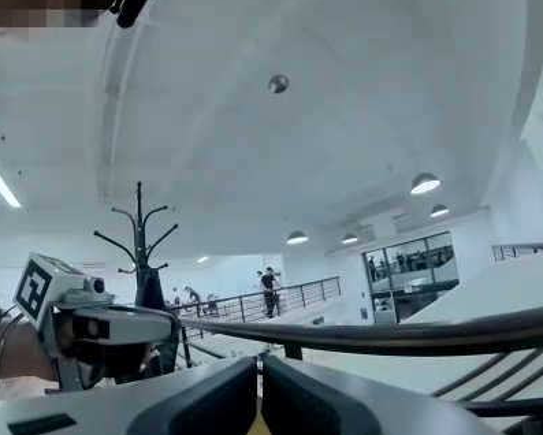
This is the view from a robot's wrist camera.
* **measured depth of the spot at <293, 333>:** 0.68 metres
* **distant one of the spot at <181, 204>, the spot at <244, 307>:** the spot at <244, 307>
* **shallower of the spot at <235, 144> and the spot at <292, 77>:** the spot at <292, 77>
